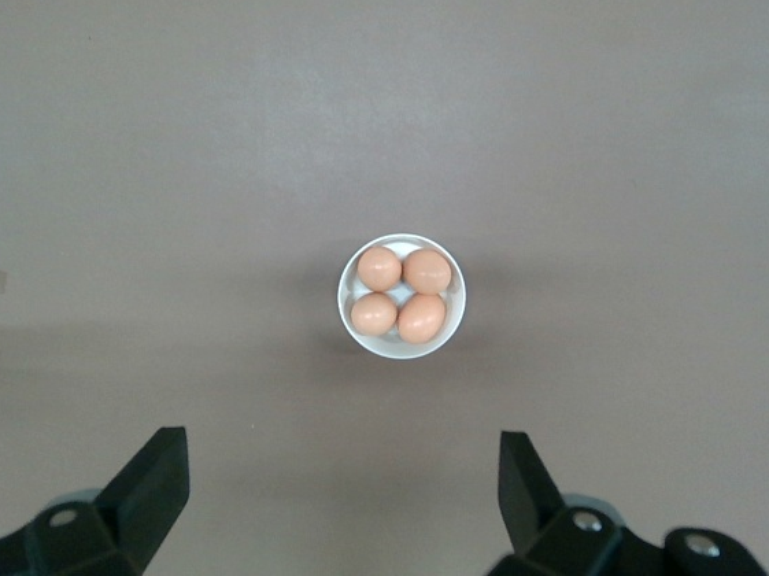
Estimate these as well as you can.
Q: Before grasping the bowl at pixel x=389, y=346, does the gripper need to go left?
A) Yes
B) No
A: B)
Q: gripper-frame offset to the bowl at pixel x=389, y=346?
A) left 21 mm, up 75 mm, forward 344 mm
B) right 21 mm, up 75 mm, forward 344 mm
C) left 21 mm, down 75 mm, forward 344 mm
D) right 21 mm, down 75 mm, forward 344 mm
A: D)
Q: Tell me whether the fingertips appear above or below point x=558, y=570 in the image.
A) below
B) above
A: B)
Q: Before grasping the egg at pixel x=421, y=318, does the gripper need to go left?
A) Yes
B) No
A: B)
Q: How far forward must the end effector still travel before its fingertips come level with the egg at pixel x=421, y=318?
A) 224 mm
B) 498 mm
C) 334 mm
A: C)
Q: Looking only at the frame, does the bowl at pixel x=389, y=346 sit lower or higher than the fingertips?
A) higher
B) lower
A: A)
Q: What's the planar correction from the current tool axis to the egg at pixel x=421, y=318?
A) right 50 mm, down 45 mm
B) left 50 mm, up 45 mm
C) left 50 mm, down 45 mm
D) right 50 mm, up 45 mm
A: A)
